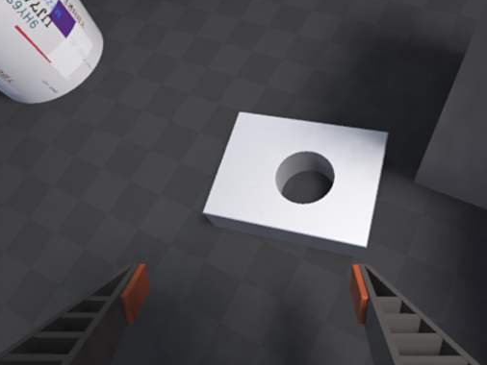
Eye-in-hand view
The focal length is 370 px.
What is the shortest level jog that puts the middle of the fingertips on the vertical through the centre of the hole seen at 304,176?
5.9cm

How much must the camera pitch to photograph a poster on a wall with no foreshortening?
60 deg

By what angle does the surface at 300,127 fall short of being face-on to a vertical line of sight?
0 deg

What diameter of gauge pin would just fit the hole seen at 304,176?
2.8cm

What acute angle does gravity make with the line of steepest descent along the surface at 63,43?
2 deg

